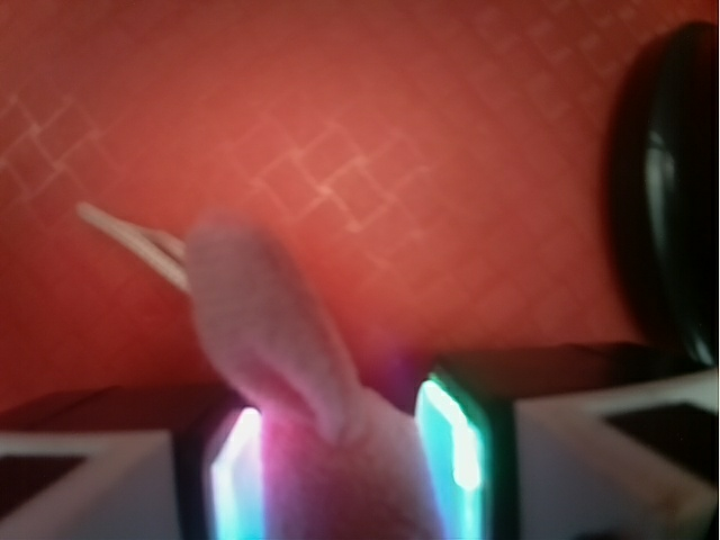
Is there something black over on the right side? Yes, there's a shiny black rounded object on the right.
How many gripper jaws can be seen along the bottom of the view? Two jaws.
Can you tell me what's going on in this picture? A gripper with glowing edges is around a soft pinkish object above a red surface with a woven-looking pattern, with a thin pale strip and a shiny black object nearby.
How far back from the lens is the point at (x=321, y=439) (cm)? 6.1 cm
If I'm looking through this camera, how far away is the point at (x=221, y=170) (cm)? 6.3 cm
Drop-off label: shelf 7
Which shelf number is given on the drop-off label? Shelf 7.
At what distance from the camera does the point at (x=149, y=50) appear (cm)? 6.2 cm
